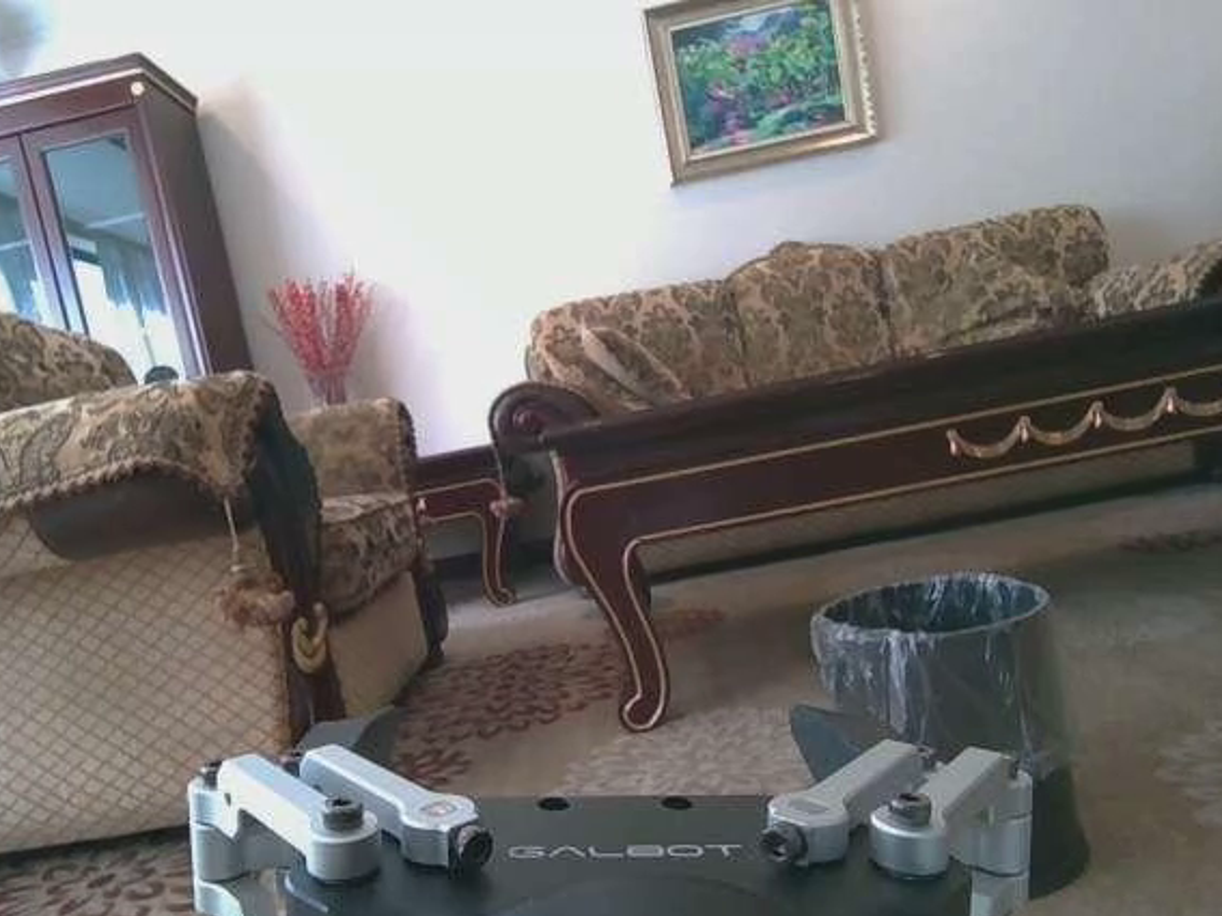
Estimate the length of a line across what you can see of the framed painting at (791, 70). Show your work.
True size ≈ 77.2 cm
Edges: (660, 94), (866, 57)
Size in the image = √((866 − 660)² + (94 − 57)²) = 209 px
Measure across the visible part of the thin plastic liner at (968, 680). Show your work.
True size ≈ 19.8 cm
Edges: (834, 700), (1058, 667)
Size in the image = √((1058 − 834)² + (700 − 667)²) = 226 px
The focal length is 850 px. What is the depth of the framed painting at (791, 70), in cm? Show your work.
Depth = focal length × true size / size in the image = 850 × 77.2 / 209 = 314.0 cm
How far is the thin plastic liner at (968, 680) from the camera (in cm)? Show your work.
Depth = focal length × true size / size in the image = 850 × 19.8 / 226 = 74.5 cm
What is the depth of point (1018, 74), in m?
3.136
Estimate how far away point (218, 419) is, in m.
1.060
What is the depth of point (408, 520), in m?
1.790
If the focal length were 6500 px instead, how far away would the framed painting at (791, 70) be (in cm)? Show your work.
Depth = focal length × true size / size in the image = 6500 × 77.2 / 209 = 2401.0 cm
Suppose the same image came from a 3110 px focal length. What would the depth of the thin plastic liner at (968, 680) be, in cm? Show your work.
Depth = focal length × true size / size in the image = 3110 × 19.8 / 226 = 272.5 cm
